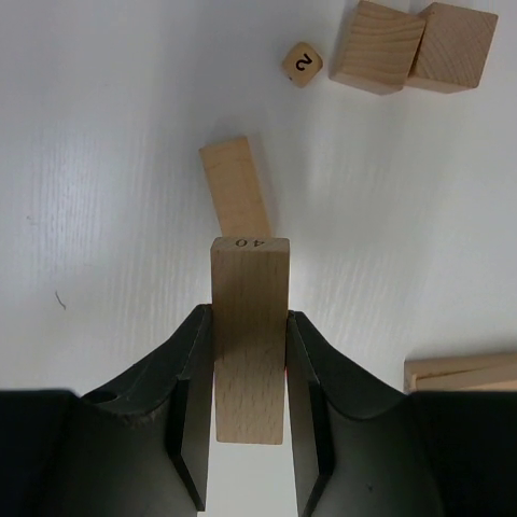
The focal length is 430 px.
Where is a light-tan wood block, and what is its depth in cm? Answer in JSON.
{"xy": [459, 32], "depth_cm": 17.9}
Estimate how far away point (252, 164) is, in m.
0.21
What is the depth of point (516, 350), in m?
0.26
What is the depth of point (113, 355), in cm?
25.2
